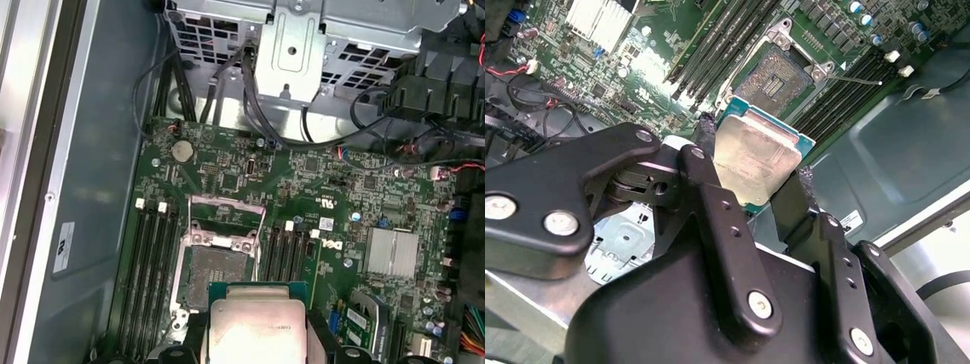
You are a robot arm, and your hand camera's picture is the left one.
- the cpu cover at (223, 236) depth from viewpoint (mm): 308
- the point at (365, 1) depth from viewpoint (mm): 253
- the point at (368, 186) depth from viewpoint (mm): 325
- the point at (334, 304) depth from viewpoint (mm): 314
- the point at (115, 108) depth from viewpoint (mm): 247
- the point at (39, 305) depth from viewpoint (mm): 164
